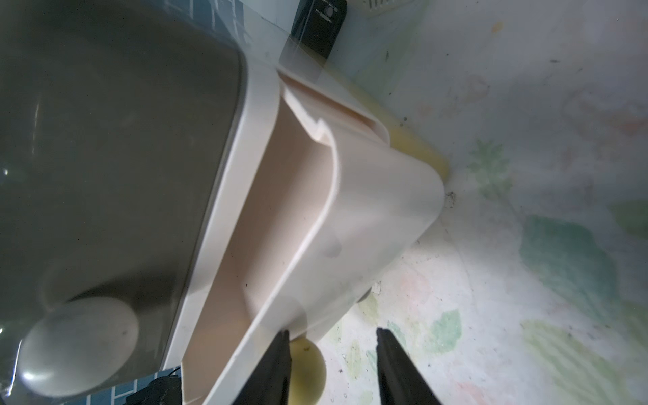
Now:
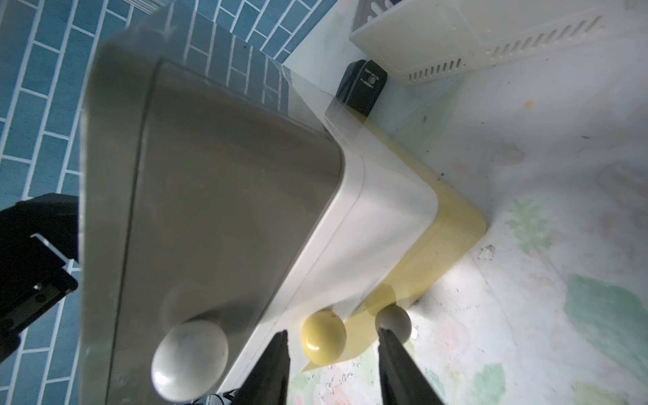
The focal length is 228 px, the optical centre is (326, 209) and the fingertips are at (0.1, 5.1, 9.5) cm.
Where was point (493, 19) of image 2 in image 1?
out of view
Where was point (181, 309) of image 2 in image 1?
[63, 285]
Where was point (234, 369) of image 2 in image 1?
[173, 344]
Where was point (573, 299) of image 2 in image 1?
[529, 240]
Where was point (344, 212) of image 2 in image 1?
[262, 142]
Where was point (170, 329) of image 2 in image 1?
[49, 310]
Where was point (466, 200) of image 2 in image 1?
[428, 145]
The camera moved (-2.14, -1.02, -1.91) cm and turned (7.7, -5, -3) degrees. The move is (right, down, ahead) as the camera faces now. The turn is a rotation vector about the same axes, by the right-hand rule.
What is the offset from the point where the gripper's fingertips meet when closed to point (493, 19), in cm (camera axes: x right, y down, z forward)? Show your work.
In image 1: out of view, so can't triangulate
Estimated depth ≈ 14.9 cm
Right of the camera ≈ 10.9 cm
Down from the camera ≈ -11.6 cm
From the fingertips = (right, down, depth) − fingertips = (10.9, -11.6, 14.9) − (0.1, 5.1, 9.5) = (10.8, -16.7, 5.4) cm
Would the fingertips close on that exact spot? no
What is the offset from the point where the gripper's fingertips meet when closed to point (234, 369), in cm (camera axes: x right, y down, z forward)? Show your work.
In image 1: (173, 344)
Lens distortion: small
Without the rotation = (173, 344) rotated by (-7.7, 5, 3) degrees = (181, 371)
Parallax in x = 181 − 234 = -53 px
Pixels from centre = 181 − 326 = -145 px
Depth = (focal length × move right − pixels from centre × move ahead) ÷ parallax = (228 × (-2.14) − (-145) × (-1.91)) ÷ (-53) = (-487.92 − 276.95) ÷ (-53) = -764.87 ÷ (-53) = 14.4 cm
Right of the camera ≈ -5.9 cm
Down from the camera ≈ 9.4 cm
From the fingertips = (right, down, depth) − fingertips = (-5.9, 9.4, 14.4) − (0.1, 5.1, 9.5) = (-6.0, 4.3, 4.9) cm
Would the fingertips close on that exact spot? no
